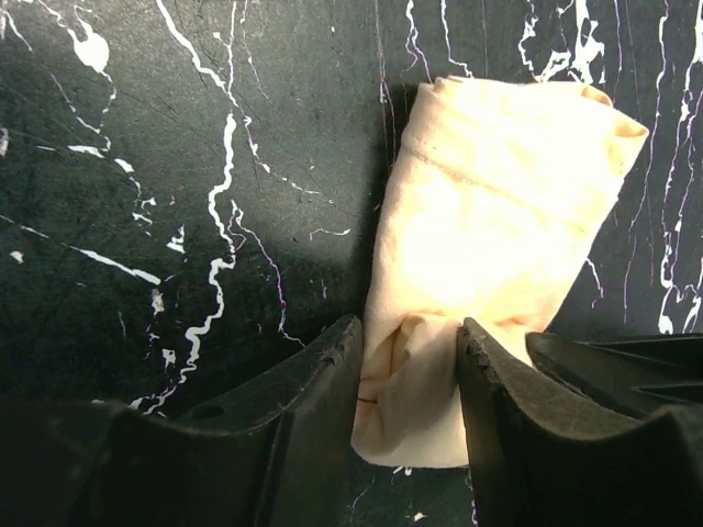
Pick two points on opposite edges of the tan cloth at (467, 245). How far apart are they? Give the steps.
Real size ~ 12.9 cm
Endpoints: (363, 457), (547, 84)
Size in the image = sqrt((547 - 363)**2 + (457 - 84)**2) = 416 px
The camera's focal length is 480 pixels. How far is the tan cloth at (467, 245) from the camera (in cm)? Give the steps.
Depth = focal length * real size / size in the image = 480 * 12.9 / 416 = 14.9 cm
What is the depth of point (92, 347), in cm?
10.6
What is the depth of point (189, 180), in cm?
10.9
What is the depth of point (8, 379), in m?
0.098
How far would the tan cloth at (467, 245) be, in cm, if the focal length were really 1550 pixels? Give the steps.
Depth = focal length * real size / size in the image = 1550 * 12.9 / 416 = 48.1 cm
